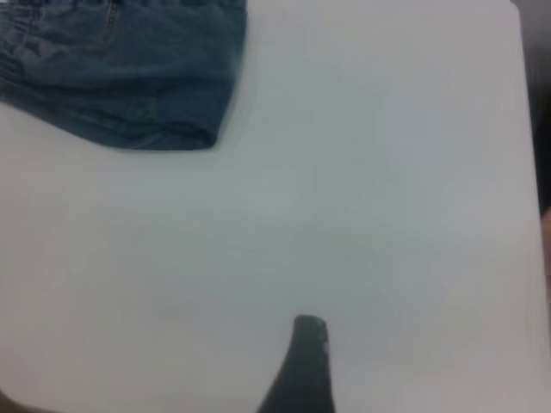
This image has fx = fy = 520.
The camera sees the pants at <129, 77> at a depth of 20in.
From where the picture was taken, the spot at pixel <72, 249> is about 18in away.
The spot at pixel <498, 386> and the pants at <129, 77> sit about 16in from each other.
